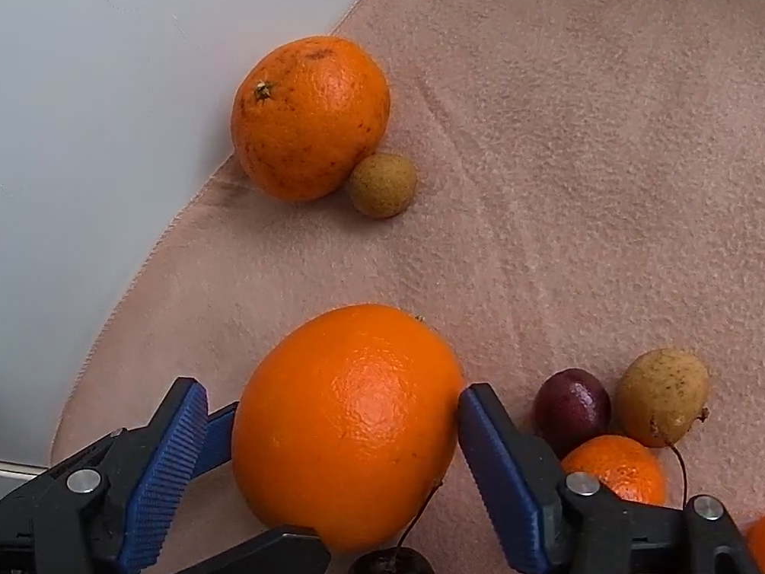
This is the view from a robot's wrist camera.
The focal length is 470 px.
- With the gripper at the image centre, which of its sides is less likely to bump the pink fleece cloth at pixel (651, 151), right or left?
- left
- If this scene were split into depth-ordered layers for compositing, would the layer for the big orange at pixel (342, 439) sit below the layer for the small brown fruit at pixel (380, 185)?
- no
